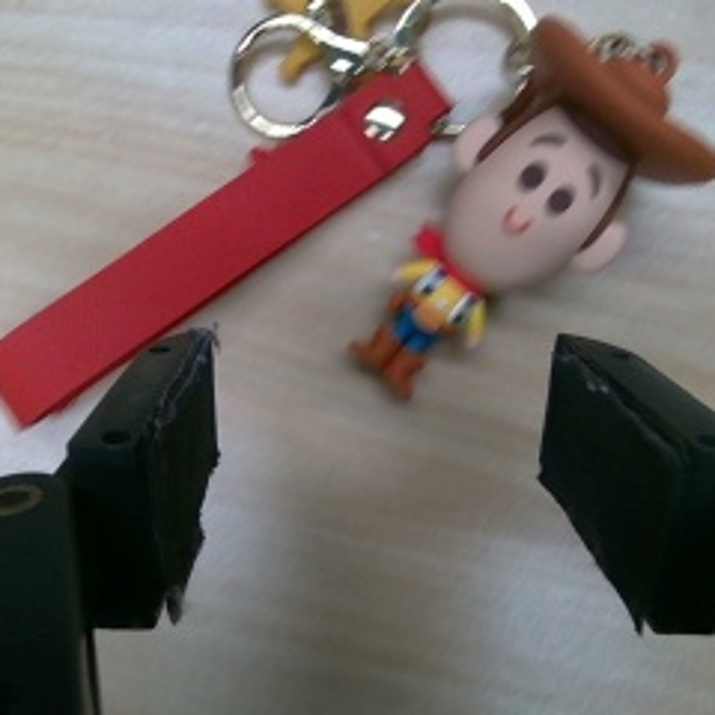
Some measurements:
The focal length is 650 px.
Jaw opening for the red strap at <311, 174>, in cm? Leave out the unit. 1.6
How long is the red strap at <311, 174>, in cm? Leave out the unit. 10.6
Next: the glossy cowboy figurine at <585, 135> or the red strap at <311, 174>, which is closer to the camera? glossy cowboy figurine
